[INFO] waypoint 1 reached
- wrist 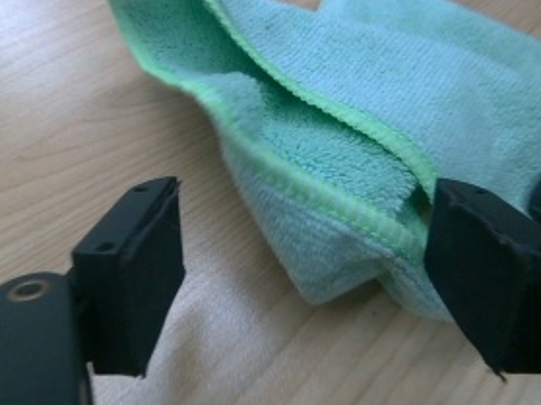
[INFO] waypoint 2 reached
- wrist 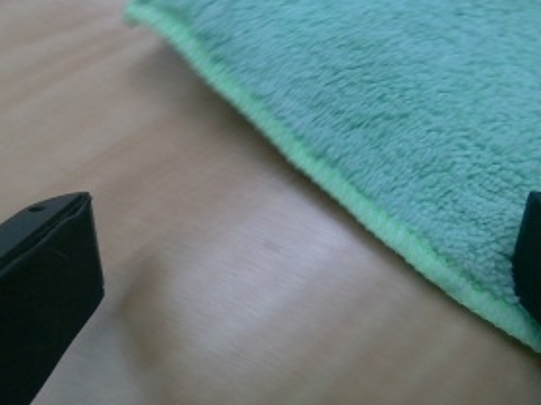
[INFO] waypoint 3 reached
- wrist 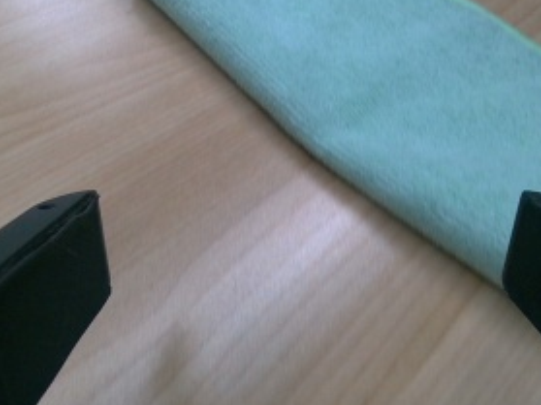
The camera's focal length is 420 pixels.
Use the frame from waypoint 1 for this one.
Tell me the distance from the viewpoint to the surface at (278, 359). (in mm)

127 mm

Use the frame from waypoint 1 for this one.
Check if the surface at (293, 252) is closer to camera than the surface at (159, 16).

Yes

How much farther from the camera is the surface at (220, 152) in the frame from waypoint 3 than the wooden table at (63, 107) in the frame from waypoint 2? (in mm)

40 mm

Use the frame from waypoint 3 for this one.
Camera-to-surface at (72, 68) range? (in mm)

189 mm

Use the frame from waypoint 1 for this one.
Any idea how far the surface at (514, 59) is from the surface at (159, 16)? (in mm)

147 mm

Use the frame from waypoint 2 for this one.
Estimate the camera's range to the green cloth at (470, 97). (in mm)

101 mm

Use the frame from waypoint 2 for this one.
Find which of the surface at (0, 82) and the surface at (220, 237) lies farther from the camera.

The surface at (0, 82)

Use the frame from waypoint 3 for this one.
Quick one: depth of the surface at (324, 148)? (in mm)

165 mm

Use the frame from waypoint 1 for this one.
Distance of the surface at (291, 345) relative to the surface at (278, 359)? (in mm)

6 mm

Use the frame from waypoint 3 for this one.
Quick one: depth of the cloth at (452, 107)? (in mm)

179 mm

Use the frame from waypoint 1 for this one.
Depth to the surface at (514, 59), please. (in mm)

178 mm

